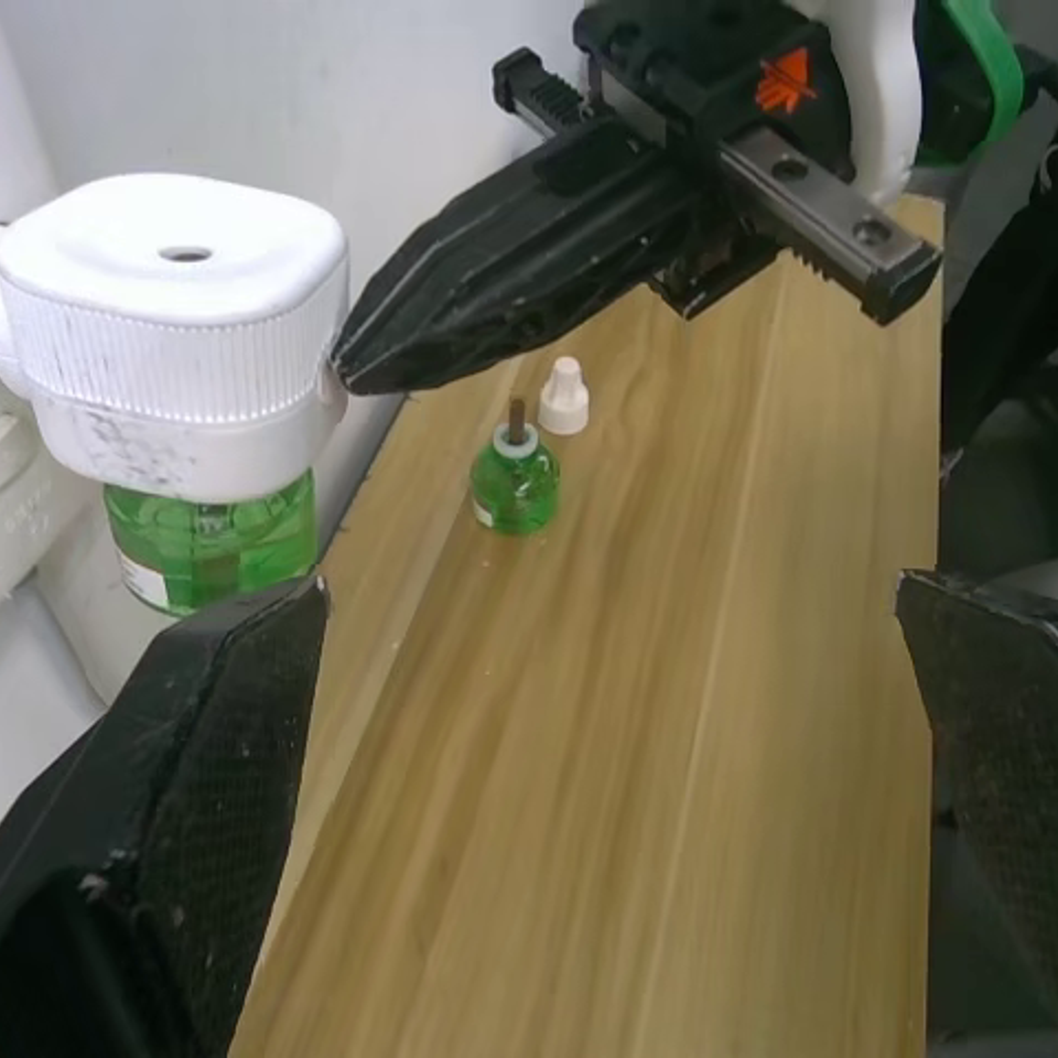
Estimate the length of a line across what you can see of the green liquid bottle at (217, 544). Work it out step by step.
True span ≈ 3.9 cm
Opposite edges: (120, 552), (315, 537)
Span in pixels = sqrt((315 - 120)^2 + (552 - 537)^2) = 196 px
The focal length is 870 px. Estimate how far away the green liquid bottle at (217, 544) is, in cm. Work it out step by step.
Distance from the camera = focal length * true span / span in pixels = 870 * 3.9 / 196 = 17.3 cm
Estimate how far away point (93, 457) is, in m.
0.147
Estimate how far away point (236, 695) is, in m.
0.074
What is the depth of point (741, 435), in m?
0.465
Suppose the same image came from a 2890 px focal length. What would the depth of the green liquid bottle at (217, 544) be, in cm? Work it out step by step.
Distance from the camera = focal length * true span / span in pixels = 2890 * 3.9 / 196 = 57.5 cm
